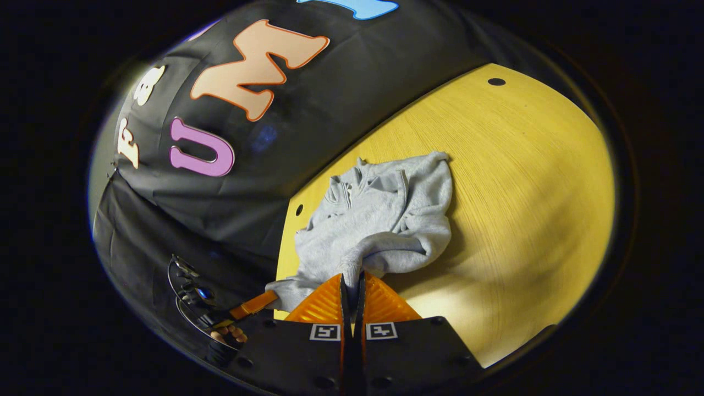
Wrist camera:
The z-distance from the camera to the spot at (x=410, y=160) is 341 millimetres.
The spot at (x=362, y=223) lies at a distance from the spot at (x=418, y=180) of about 138 millimetres.
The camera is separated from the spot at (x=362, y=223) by 330 millimetres.
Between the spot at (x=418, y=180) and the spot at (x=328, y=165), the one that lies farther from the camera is the spot at (x=328, y=165).
